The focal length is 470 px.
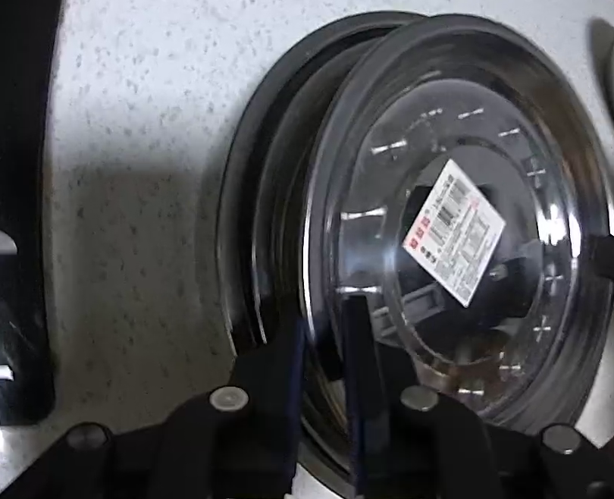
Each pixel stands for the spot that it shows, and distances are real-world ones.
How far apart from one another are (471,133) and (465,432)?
0.132 meters

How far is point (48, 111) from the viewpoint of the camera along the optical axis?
0.450 ft

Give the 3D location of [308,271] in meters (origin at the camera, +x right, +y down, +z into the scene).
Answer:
(0.000, 0.006, 0.121)

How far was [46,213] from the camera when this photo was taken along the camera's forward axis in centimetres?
13.1

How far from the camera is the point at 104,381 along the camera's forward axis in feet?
0.438

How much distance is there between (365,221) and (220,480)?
0.322 feet

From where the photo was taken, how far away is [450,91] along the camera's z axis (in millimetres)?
167

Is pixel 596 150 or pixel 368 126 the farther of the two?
pixel 596 150

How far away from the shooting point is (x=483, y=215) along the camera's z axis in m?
0.177

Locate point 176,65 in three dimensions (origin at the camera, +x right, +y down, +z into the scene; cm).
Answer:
(-5.0, -6.8, 16.1)

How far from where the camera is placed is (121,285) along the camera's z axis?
14.1 cm

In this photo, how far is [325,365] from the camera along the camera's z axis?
0.397 feet

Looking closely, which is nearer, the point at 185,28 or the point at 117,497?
the point at 117,497

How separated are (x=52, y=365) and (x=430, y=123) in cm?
15.3

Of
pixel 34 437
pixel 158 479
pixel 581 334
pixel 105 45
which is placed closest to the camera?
pixel 158 479

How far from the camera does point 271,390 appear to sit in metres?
0.091

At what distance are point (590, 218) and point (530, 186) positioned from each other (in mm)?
37

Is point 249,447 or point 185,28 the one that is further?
point 185,28

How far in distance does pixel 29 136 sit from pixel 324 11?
13.8 cm

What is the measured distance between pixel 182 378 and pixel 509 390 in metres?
0.125

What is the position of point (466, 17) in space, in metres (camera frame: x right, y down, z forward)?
(0.060, -0.086, 0.154)

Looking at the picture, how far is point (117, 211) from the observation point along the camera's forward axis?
0.143m

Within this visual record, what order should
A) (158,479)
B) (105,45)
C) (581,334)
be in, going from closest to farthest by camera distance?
(158,479)
(105,45)
(581,334)
